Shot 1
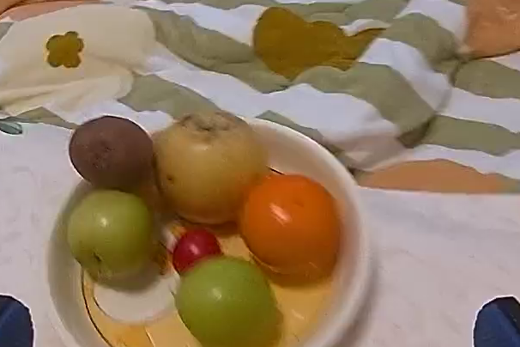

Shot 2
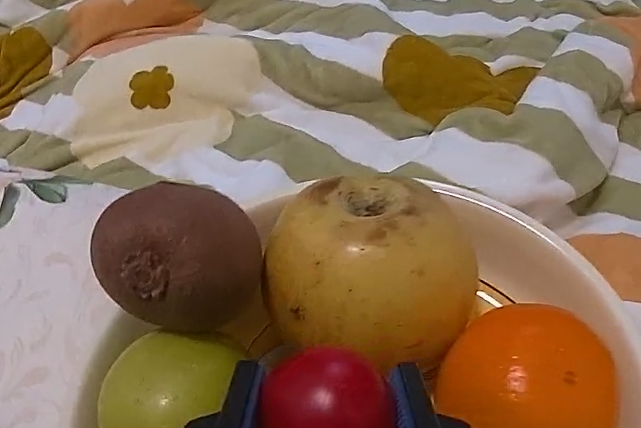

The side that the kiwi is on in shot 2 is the left.
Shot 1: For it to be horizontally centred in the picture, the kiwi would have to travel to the right.
